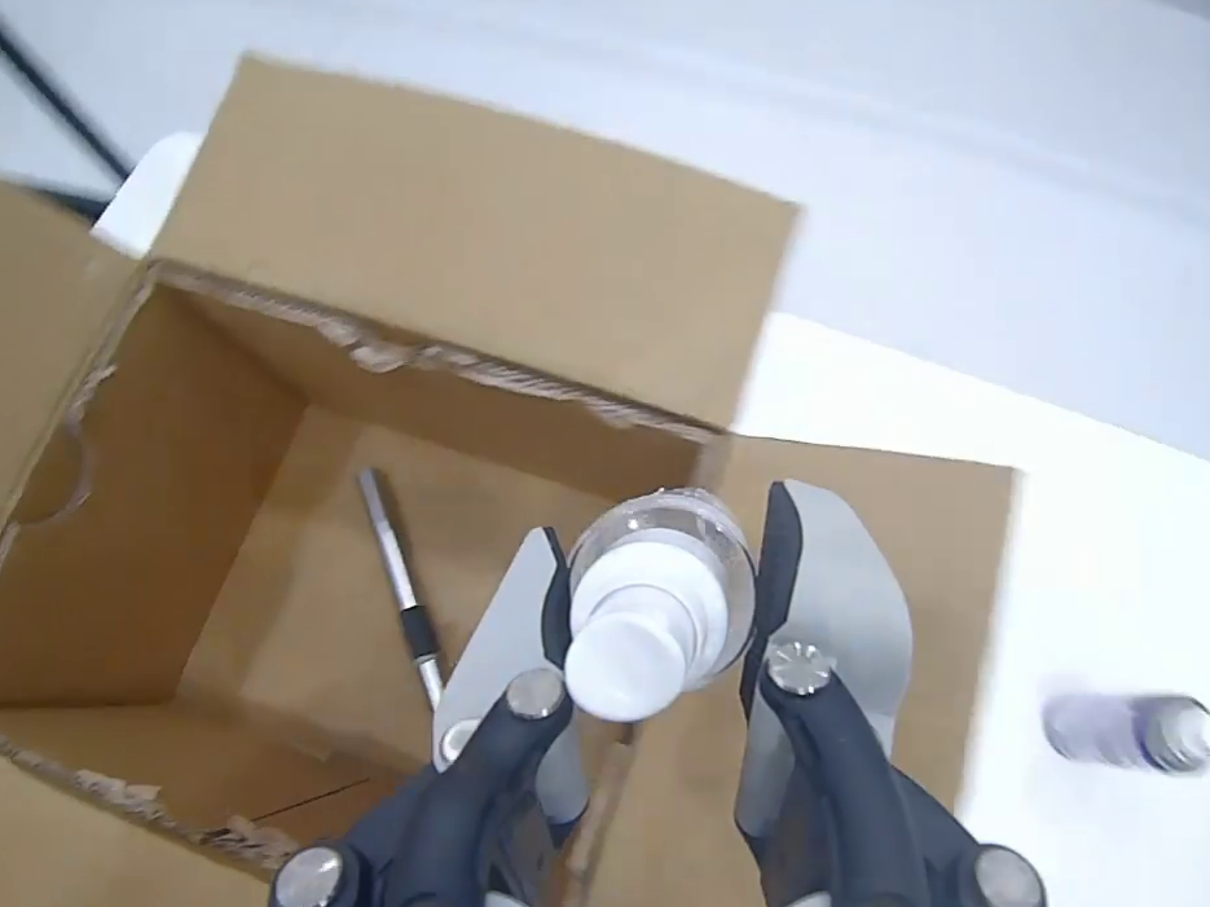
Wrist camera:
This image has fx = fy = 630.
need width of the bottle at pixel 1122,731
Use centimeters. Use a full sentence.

In reality, the bottle at pixel 1122,731 is 3.9 centimetres wide.

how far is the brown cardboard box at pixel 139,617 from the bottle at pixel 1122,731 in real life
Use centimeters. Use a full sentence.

As the crow flies, the bottle at pixel 1122,731 to the brown cardboard box at pixel 139,617 is 58.0 centimetres.

